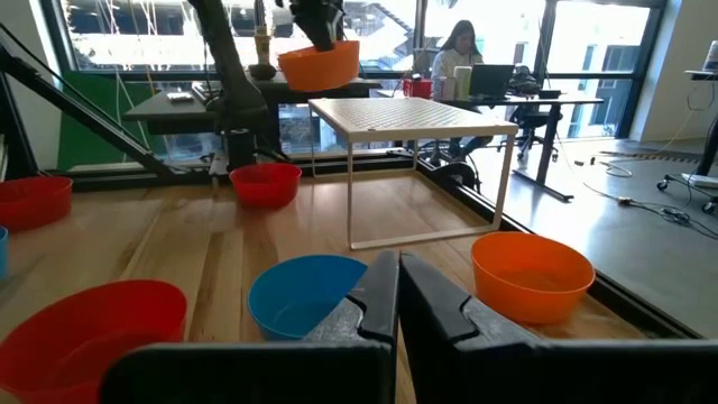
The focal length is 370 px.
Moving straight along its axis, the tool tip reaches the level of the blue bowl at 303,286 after 22.6 centimeters.
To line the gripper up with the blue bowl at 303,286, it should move 7.5 centimeters left and 15.2 centimeters down.
